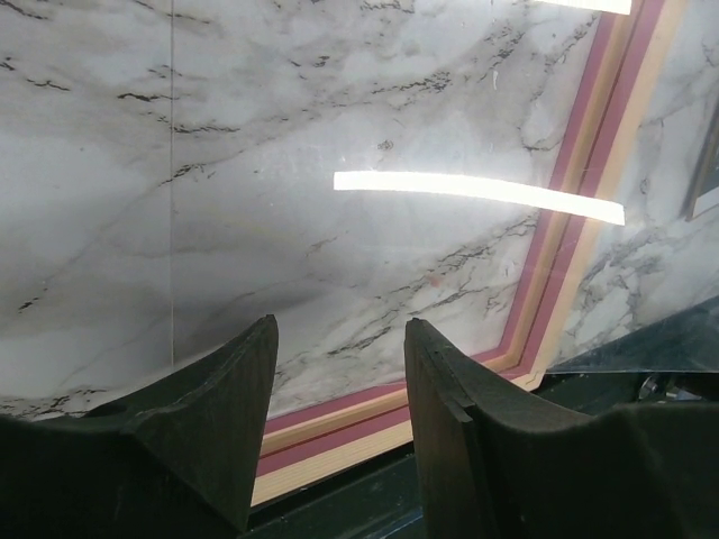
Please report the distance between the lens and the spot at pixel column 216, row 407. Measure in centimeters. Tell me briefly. The spot at pixel column 216, row 407 sits about 8.3 cm away.
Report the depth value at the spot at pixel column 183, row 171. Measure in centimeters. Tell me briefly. Depth: 12.0 cm.
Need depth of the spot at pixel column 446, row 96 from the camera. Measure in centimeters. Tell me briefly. Looks like 15.4 cm.
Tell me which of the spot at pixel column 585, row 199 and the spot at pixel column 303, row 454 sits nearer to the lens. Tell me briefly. The spot at pixel column 303, row 454 is closest.
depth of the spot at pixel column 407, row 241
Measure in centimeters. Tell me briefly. It's 17.5 cm away.
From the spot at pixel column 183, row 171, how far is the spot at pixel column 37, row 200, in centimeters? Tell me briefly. ~3.5 cm
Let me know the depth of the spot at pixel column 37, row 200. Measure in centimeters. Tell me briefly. The spot at pixel column 37, row 200 sits about 10.5 cm away.
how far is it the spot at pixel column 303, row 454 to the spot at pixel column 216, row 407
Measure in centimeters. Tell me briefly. approx 10.2 cm
